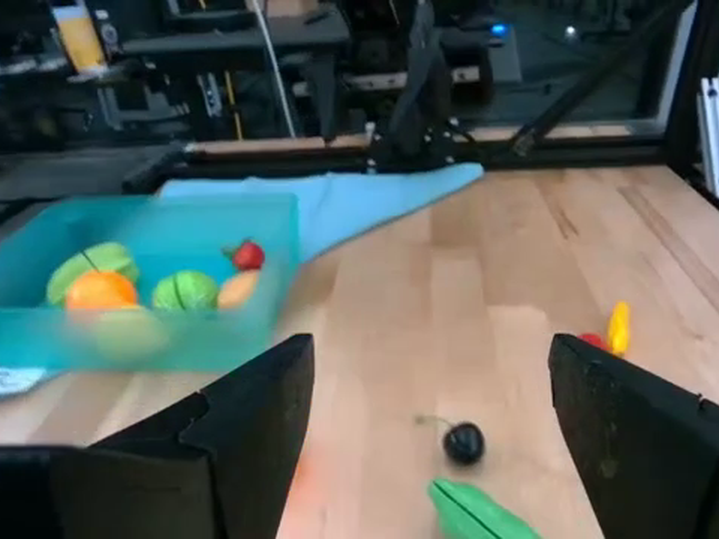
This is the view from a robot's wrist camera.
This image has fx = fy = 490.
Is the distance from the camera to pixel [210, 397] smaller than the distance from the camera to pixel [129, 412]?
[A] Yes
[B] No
A
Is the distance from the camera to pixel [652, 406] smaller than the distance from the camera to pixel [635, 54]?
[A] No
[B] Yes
B
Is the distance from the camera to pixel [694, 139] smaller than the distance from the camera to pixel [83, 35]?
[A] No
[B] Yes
B
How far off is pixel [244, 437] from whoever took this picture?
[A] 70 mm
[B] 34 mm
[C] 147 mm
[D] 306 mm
A
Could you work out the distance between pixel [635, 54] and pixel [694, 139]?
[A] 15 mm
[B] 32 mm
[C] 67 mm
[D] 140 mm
D
